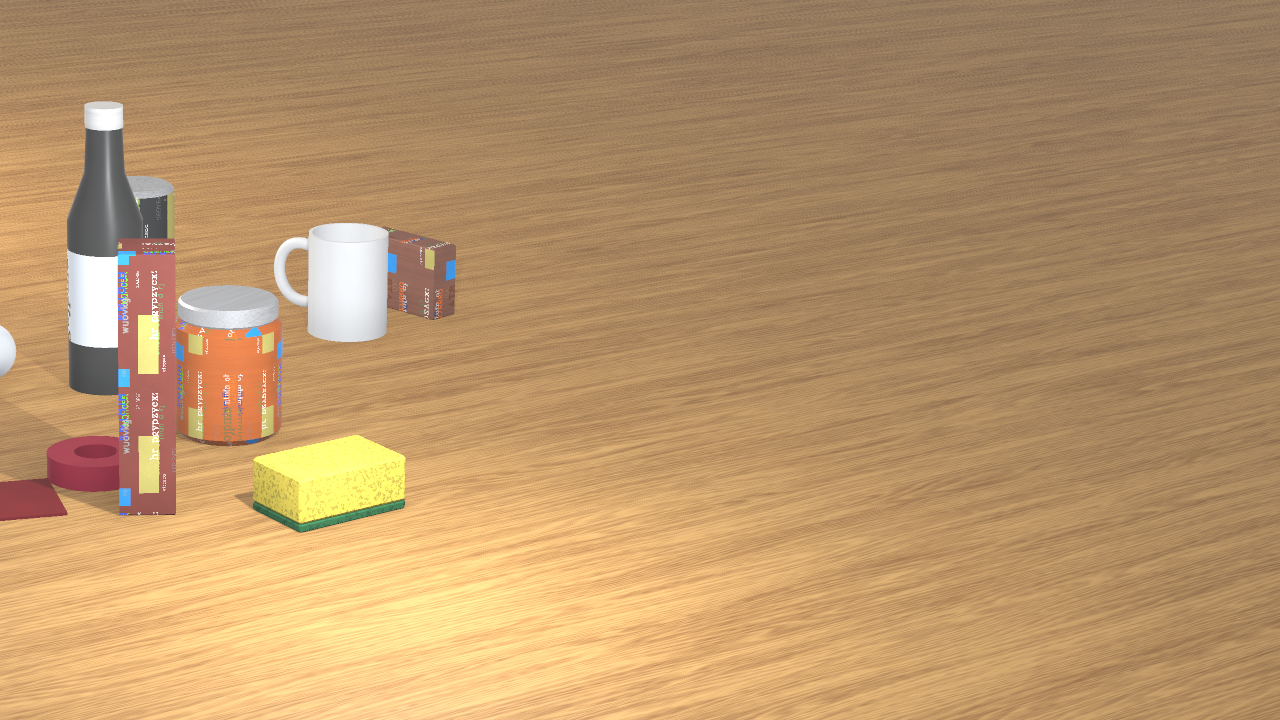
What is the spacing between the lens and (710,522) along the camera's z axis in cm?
210.4

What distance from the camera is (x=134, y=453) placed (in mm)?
2051

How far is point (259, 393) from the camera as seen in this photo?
2.210 meters

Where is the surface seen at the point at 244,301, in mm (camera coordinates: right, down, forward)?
(-302, -45, 2212)

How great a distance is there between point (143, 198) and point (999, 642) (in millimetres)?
924

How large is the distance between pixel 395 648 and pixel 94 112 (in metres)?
0.626

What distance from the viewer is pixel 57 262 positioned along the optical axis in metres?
2.697

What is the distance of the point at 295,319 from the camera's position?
255.3 cm

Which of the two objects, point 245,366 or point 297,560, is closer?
point 297,560

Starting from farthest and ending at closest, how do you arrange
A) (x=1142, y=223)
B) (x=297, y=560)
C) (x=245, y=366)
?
1. (x=1142, y=223)
2. (x=245, y=366)
3. (x=297, y=560)

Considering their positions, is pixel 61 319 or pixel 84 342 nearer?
pixel 84 342

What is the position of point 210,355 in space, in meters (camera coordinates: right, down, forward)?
(-0.325, -0.003, 2.191)

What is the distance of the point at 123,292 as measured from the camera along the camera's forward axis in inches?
79.32

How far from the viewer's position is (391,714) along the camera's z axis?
5.762 feet

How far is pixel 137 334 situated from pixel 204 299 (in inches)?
7.50

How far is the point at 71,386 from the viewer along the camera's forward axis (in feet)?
7.666

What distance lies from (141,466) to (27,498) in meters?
0.094
